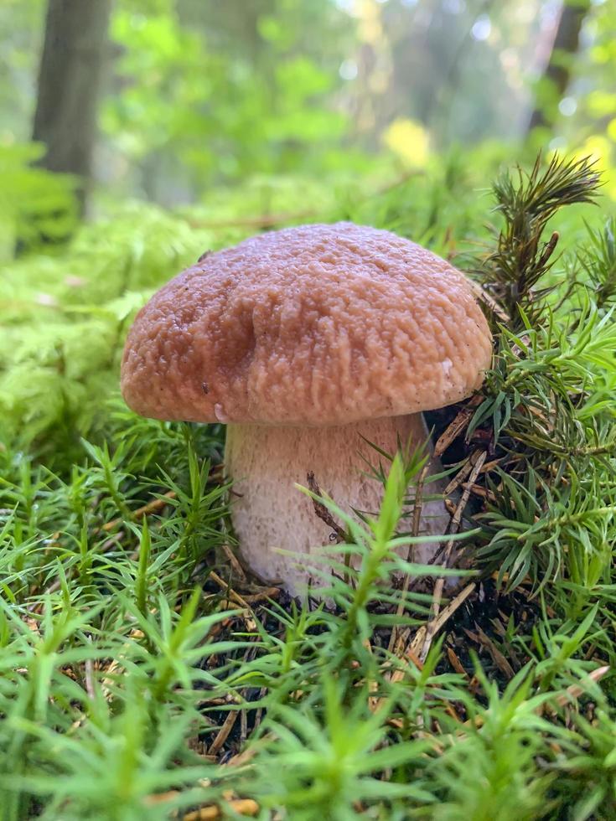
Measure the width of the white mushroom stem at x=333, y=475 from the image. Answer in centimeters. 5.4cm
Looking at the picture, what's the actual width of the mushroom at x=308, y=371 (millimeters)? 84mm
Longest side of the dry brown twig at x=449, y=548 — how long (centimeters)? 5.1cm
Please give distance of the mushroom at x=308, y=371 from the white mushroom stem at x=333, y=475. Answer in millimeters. 38mm
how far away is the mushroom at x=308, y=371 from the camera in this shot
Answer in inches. 5.6in
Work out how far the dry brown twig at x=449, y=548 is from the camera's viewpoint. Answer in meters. 0.154m
